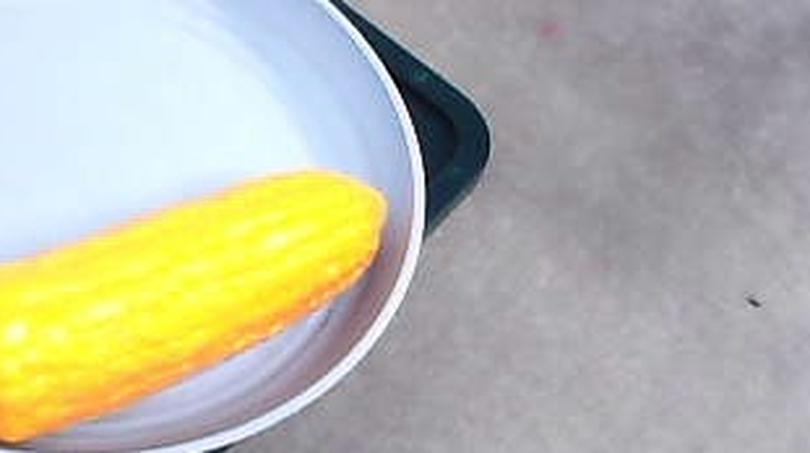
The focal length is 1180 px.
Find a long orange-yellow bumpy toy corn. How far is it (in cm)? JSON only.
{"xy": [42, 342], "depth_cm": 29.9}
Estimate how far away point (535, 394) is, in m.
0.39
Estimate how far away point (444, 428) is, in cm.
37.2
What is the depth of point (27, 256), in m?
0.32
